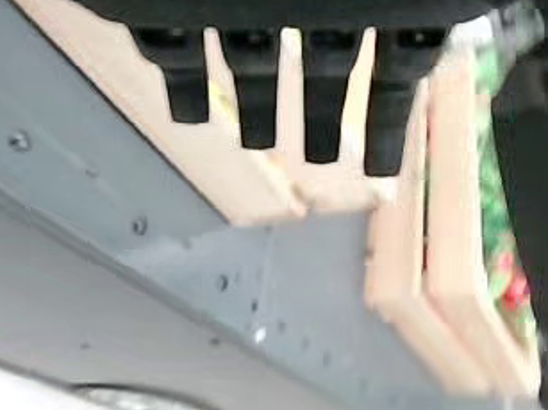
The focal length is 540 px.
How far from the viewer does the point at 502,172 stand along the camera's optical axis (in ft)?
0.283

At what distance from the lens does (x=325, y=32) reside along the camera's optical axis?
9.0 centimetres

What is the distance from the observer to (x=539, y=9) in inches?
2.56

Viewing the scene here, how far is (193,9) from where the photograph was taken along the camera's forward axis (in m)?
0.072

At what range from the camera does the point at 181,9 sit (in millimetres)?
72

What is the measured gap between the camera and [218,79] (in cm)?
31.8

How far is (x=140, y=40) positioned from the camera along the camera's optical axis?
102mm

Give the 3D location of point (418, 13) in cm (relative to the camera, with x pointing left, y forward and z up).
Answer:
(-1.8, 6.8, 2.4)

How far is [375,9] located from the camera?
68mm

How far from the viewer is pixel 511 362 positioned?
2.128ft
